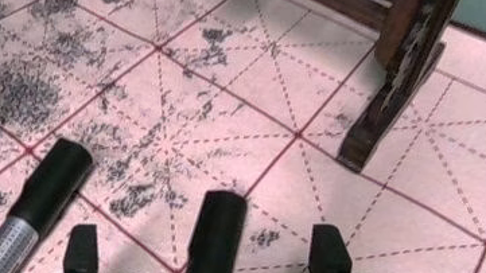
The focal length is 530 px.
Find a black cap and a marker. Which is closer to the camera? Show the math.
Black cap: at (214, 242), depth ≈ 21.7 cm
Marker: at (58, 175), depth ≈ 24.0 cm
Depths: 21.7 < 24.0
Closer to the camera: black cap
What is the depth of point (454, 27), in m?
0.34
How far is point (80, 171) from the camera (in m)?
0.25
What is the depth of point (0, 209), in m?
0.25
